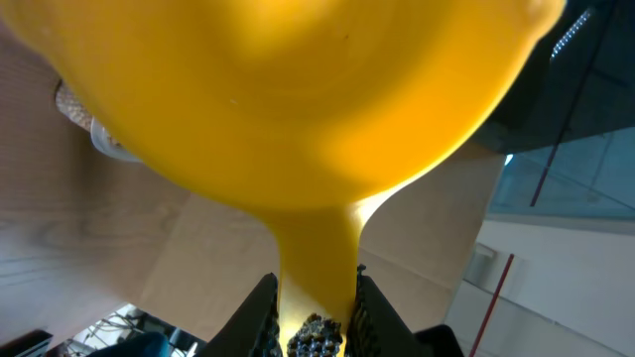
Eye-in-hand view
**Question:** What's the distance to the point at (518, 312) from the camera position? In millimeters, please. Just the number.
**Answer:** 2795

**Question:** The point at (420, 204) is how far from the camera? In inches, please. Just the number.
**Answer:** 35.1

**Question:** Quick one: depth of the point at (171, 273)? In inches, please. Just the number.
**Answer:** 33.5

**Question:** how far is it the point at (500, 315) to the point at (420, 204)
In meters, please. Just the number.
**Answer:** 2.581

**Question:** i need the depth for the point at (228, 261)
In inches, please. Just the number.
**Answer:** 34.0

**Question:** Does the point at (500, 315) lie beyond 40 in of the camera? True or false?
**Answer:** True.

